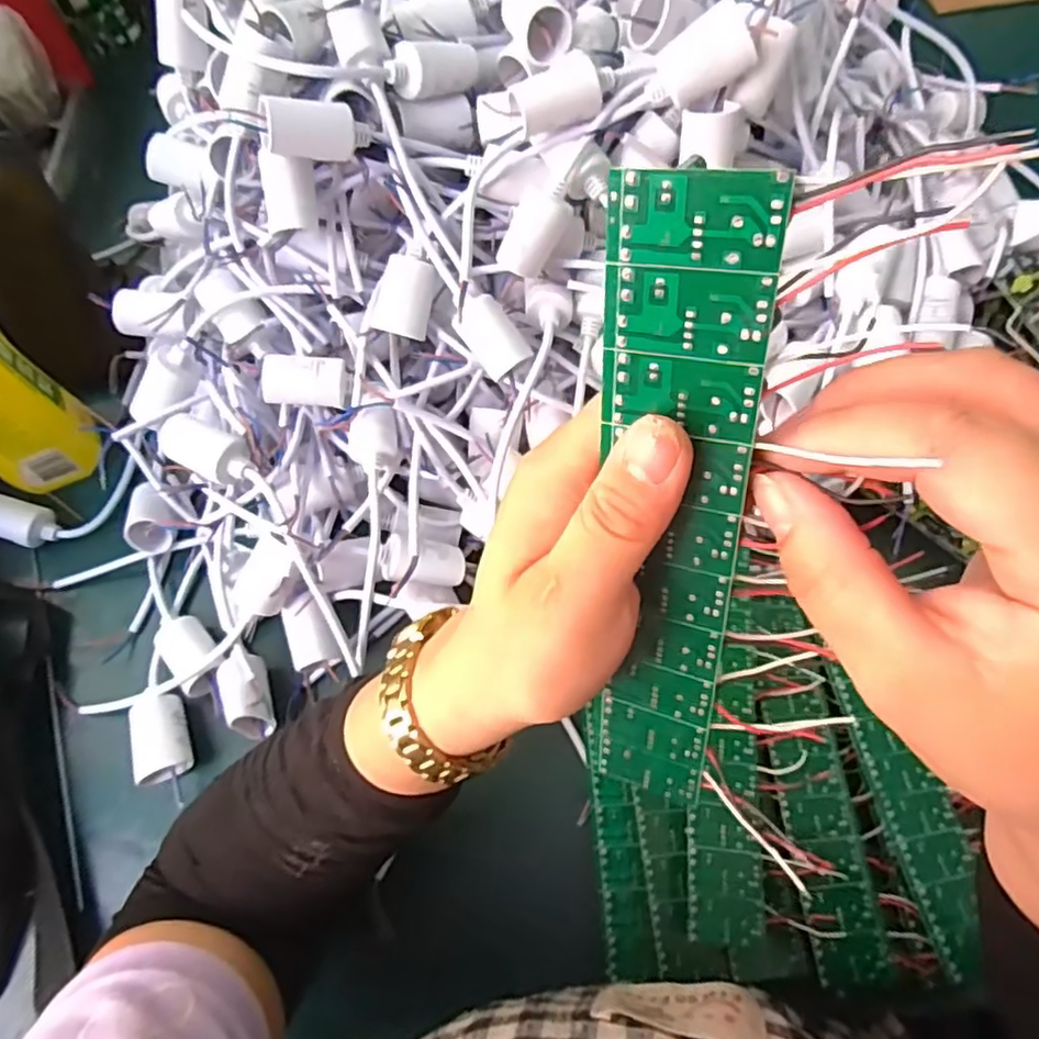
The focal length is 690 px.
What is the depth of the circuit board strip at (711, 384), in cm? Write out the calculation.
Opposite edges: (702, 168), (664, 797)
Real size ≈ 17.6 cm
Apparent size = √((702 - 664)² + (797 - 168)²) = 630 px
Depth = focal length × real size / apparent size = 690 × 17.6 / 630 = 19.3 cm
